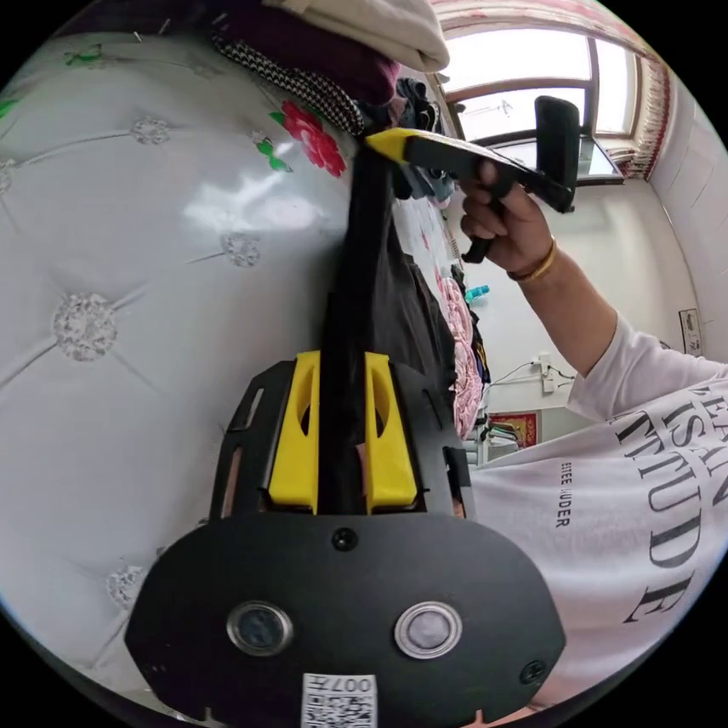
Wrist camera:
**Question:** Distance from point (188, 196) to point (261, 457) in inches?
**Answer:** 6.3 in

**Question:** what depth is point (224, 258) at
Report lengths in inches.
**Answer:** 5.1 in

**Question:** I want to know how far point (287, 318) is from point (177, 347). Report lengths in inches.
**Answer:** 3.5 in

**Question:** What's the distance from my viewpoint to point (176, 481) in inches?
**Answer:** 3.5 in

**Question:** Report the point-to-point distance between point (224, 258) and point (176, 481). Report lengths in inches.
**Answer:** 5.3 in

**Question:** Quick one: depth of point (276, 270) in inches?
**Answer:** 6.7 in

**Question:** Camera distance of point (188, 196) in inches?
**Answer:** 4.0 in

